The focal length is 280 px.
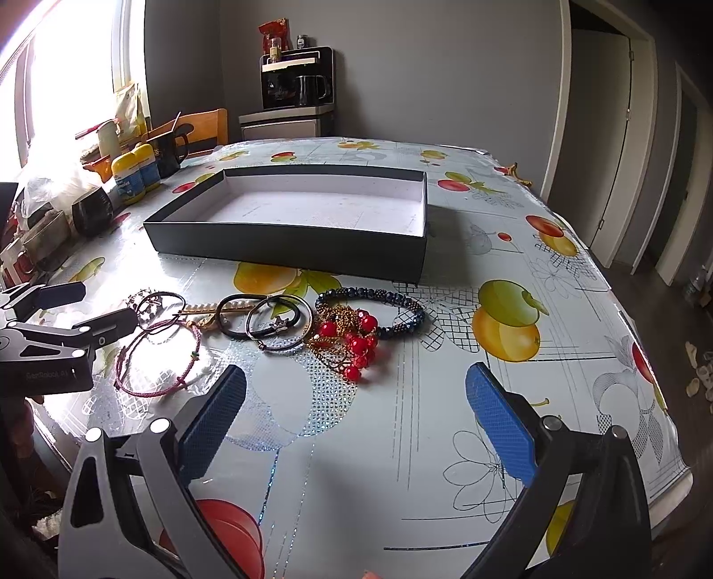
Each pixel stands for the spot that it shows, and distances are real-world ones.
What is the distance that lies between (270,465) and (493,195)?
427 mm

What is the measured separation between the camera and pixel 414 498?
3.83 inches

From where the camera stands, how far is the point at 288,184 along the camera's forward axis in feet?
1.144

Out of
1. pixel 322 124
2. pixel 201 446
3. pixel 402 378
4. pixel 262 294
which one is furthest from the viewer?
pixel 322 124

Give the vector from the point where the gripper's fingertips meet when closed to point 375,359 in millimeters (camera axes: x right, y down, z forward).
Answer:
(12, 3, 30)

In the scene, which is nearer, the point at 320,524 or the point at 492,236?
the point at 320,524

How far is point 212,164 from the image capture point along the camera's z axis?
551 mm

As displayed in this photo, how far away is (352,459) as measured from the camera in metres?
0.114

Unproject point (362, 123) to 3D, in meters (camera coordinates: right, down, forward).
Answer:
(0.051, -0.917, 1.290)

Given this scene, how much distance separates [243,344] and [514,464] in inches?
6.36

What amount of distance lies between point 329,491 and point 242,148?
793 mm

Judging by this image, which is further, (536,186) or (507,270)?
(536,186)

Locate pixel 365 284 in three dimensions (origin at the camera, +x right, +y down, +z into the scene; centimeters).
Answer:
(1.0, -0.6, 21.0)

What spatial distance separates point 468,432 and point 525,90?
167.4 cm

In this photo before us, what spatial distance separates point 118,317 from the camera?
12.4cm

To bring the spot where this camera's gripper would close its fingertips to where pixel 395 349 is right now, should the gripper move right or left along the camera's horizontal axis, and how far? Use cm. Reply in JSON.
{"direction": "right", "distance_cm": 2.4}

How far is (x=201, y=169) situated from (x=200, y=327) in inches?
21.34

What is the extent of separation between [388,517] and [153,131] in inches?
46.88

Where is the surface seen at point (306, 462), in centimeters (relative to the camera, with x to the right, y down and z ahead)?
(-2.2, 8.2, 11.3)

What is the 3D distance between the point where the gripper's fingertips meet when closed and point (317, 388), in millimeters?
31

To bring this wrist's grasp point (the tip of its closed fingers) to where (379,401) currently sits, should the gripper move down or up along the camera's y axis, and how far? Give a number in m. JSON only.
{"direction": "down", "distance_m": 0.022}

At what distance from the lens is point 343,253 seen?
20.4cm

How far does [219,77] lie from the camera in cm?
109.7

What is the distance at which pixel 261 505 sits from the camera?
93 mm

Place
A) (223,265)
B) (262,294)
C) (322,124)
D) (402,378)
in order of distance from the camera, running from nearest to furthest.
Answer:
(402,378) < (262,294) < (223,265) < (322,124)

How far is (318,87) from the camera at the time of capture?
1.098m

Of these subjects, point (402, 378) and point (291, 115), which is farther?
point (291, 115)
